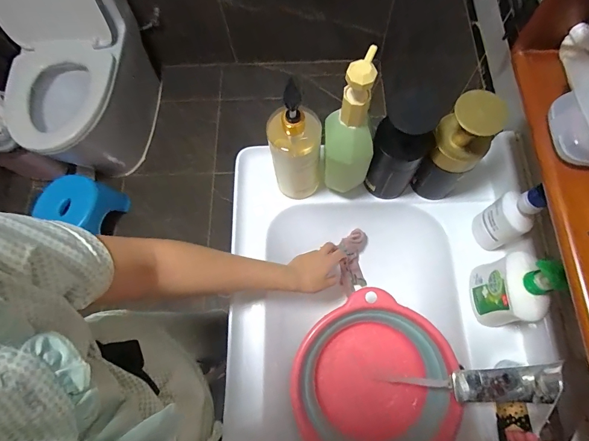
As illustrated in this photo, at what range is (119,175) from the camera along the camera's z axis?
1.523 meters

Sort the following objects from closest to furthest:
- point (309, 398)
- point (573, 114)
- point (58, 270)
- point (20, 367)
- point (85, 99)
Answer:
1. point (20, 367)
2. point (58, 270)
3. point (573, 114)
4. point (309, 398)
5. point (85, 99)

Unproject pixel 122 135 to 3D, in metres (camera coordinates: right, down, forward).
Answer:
(-0.750, -0.369, 1.551)

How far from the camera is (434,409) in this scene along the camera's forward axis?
0.526 metres

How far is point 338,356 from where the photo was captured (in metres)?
0.627

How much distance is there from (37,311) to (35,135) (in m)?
1.394

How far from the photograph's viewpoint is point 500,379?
402 millimetres

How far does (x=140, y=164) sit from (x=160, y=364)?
133.8 centimetres

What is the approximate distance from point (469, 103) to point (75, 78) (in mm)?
1577

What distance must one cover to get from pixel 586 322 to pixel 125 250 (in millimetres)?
450

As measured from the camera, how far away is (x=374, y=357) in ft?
2.032

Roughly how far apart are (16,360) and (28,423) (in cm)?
3.9

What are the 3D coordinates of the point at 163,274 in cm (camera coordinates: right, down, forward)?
(-14.9, 6.3, 39.4)

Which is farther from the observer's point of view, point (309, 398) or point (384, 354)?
point (384, 354)

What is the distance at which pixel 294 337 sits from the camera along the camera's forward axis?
62.8 centimetres

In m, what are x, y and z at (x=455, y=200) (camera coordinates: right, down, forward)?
(0.295, -0.035, 0.595)

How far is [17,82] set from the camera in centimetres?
140.2

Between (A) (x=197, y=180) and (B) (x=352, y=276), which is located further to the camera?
(A) (x=197, y=180)

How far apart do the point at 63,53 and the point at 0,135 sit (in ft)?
1.319

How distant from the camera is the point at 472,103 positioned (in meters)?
0.426

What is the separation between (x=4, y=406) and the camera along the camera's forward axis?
0.202 metres

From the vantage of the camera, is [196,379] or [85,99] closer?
[196,379]

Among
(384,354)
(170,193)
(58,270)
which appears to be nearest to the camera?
(58,270)
